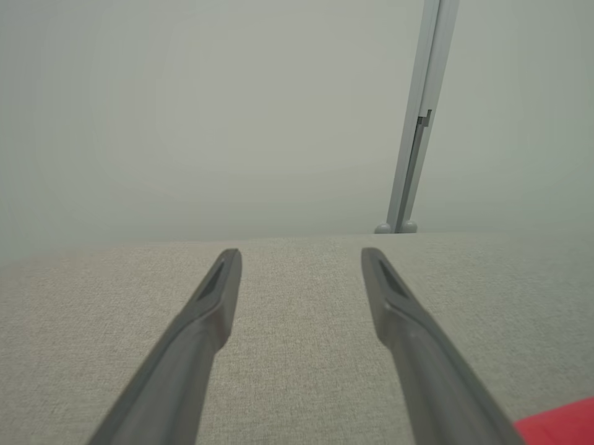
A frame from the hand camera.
Estimate depth: pixel (71, 342). [inches] Round it. Just the number. -> 9
Who is nearer to the camera, pixel (336, 363) or pixel (404, 96)? -> pixel (336, 363)
what is distance of pixel (490, 343) to the camera
[inches] Round it. Just the number. -> 9
